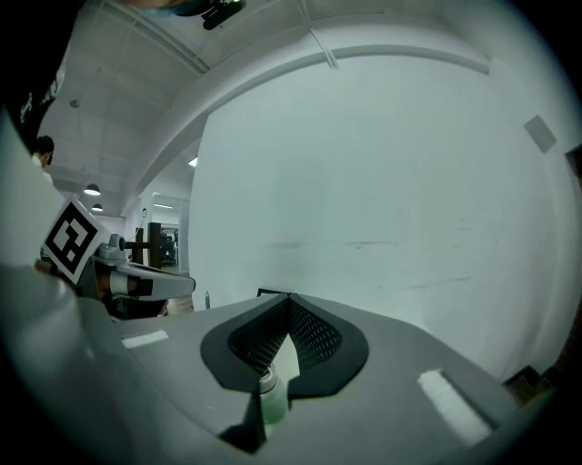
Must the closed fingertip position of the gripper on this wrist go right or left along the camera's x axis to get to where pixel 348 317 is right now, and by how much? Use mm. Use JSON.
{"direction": "right", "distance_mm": 41}

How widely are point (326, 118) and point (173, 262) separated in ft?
19.384

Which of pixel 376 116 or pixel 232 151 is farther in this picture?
pixel 232 151

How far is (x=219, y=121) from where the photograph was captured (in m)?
0.784

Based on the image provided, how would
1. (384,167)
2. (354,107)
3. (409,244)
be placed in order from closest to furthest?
(409,244)
(384,167)
(354,107)

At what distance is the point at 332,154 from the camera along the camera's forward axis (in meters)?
0.462

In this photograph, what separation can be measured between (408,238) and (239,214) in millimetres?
660

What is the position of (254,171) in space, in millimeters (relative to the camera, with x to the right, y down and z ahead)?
(-172, -258, 594)

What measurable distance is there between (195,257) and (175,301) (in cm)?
226.7

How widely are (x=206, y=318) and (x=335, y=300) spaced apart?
0.452 meters

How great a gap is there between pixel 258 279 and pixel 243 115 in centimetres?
93.2

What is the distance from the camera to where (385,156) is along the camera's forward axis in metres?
0.388

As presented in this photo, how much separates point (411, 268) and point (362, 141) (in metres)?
0.465

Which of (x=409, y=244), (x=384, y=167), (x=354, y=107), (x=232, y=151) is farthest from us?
(x=232, y=151)

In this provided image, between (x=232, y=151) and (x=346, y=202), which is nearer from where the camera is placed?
(x=346, y=202)

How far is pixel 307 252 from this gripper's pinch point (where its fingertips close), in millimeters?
372

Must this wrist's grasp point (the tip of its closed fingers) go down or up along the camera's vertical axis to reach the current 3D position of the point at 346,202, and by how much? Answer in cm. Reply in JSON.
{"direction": "up", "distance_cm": 13.3}

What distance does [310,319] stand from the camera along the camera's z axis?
3.07 inches

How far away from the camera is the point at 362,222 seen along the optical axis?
0.408 m

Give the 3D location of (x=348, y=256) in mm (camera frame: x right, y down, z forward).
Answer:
(184, 95, 417)

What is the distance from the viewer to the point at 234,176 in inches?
25.36

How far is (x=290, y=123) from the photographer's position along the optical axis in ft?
1.783

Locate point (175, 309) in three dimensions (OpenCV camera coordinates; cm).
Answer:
(-198.9, 140.8, 171.2)

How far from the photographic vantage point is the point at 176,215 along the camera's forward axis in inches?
149.85

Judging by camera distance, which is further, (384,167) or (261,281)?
(261,281)

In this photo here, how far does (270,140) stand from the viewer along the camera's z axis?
576mm

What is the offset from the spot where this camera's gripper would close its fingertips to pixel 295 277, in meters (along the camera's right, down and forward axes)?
(0.020, 0.131, 0.376)
